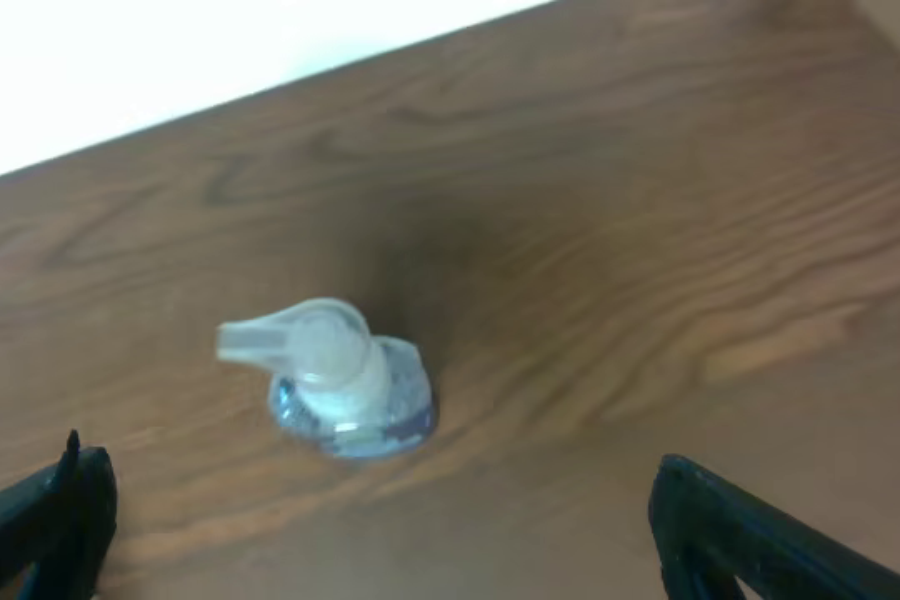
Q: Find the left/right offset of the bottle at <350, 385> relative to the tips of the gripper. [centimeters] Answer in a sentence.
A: The lateral shift required before the jaws line up with the bottle at <350, 385> is 1.3 centimeters to the left.
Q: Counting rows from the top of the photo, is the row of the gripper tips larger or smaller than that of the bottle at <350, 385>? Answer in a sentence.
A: The row number is larger for the gripper tips.
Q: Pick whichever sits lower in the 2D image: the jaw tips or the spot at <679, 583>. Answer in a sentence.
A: In the 2D image, the spot at <679, 583> appears lower than the jaw tips.
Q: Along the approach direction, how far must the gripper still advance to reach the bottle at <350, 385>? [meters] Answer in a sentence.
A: Measured along the approach axis, the fingertips are short of the bottle at <350, 385> by 0.111 meters.
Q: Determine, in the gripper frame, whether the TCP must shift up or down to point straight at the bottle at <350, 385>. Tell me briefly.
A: Shift down.
